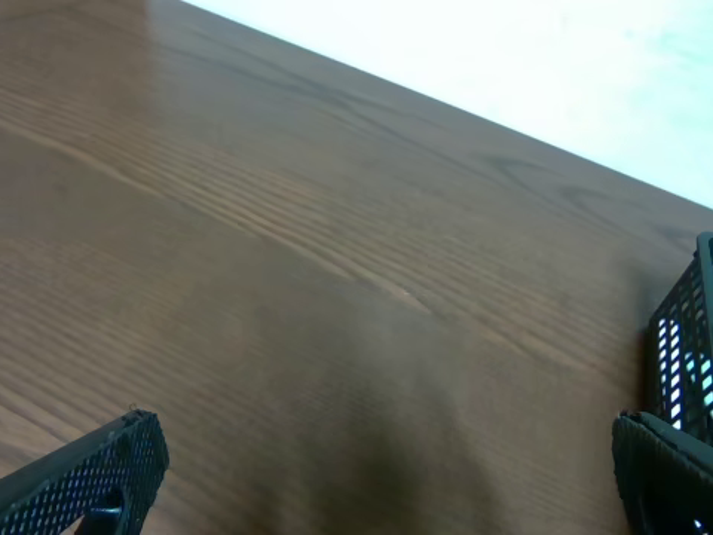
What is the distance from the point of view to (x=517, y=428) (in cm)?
29.1

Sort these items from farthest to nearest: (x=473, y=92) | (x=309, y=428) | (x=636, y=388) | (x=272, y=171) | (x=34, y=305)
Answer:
(x=473, y=92)
(x=272, y=171)
(x=636, y=388)
(x=34, y=305)
(x=309, y=428)

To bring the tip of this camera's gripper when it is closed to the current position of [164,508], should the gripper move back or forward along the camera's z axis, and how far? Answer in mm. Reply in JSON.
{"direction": "forward", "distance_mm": 131}

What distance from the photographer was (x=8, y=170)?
0.36 metres

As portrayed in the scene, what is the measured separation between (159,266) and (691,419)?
32.9 cm

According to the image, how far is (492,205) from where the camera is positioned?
0.46 meters

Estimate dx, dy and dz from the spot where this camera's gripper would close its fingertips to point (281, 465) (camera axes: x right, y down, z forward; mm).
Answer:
(-43, 68, 155)

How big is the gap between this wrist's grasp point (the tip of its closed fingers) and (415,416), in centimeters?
19.9

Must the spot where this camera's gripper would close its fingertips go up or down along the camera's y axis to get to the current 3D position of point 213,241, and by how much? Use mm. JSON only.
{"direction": "up", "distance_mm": 52}

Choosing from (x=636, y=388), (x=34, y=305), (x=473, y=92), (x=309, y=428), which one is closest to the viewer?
(x=309, y=428)

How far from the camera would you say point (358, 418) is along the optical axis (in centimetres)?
27.7

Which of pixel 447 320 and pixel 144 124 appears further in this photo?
pixel 144 124

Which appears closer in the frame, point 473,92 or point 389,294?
point 389,294

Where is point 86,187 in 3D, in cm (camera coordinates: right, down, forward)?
(-19.7, -5.8, 36.4)

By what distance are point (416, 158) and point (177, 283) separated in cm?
27.2

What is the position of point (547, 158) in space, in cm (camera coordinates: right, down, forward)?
(22.1, -12.6, 54.5)

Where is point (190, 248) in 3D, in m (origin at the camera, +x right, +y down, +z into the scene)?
(-0.115, -0.013, 0.343)

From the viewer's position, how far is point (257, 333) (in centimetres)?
30.4

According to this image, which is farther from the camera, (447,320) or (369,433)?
(447,320)

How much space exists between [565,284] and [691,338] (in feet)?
0.40

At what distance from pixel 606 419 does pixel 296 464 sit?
20.5 cm

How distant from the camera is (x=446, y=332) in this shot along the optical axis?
334 mm

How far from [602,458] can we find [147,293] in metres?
0.30

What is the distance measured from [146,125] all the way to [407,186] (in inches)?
9.38

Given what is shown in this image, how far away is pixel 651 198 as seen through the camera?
1.745ft

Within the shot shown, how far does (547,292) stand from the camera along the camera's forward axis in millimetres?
386

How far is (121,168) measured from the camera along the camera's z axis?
38.8cm
